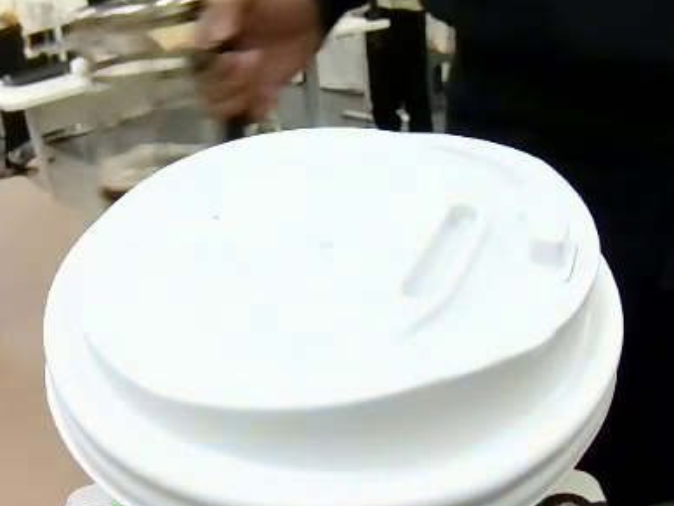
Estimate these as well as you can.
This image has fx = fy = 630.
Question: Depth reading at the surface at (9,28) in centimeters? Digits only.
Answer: 354.6

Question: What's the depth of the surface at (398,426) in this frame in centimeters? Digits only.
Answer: 6.6

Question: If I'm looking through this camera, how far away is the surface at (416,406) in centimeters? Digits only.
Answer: 6.5

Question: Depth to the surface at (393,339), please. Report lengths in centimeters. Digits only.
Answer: 7.0

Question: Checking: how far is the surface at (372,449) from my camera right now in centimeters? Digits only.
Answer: 6.6

